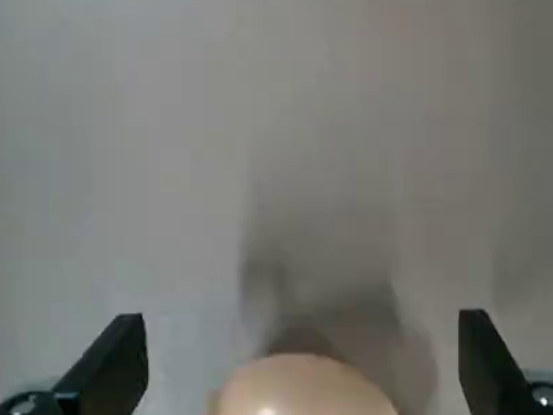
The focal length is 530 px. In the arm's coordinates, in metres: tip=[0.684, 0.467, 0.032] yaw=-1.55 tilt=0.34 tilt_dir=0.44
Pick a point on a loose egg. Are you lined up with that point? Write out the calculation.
Loose egg: pixel (299, 407)
Going straight down, the gripper lands at: (319, 306)
Gap right in the image: about 0.000 m
Gap up in the image: about -0.022 m
Image right, in the arm's axes = (cos(yaw), sin(yaw)) = (cos(-1.55), sin(-1.55)) = (0.021, -1.000)
Image up, in the arm's axes = (-sin(yaw), cos(yaw)) = (1.000, 0.021)
Move = gap right * image right + gap up * image up = 0.000 * (0.021, -1.000) + (-0.022) * (1.000, 0.021) = (-0.022, 0.000) m
Target = tip + move = (0.684, 0.467) + (-0.022, 0.000) = (0.662, 0.467) m
Distance to move = sqrt((-0.022)^2 + 0.000^2) = 0.022 m
Lined up (within 0.02 m)? 0.022 >= 0.02, so no
